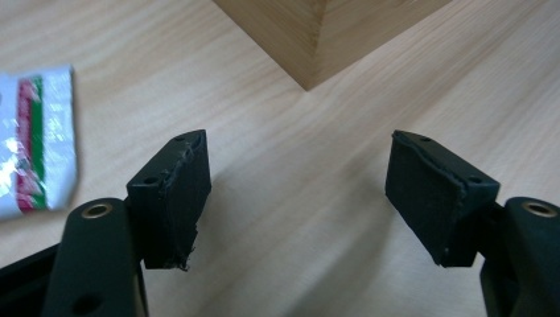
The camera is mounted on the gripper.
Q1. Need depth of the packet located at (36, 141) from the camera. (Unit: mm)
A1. About 100 mm from the camera.

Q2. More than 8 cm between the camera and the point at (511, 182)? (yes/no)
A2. yes

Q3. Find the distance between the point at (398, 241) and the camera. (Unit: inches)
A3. Estimated at 3.9 in.

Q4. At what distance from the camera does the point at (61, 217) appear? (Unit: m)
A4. Depth: 0.097 m.

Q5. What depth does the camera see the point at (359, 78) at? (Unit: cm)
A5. It's about 13.0 cm away.

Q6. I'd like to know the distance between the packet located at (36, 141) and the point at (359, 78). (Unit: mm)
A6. About 129 mm.

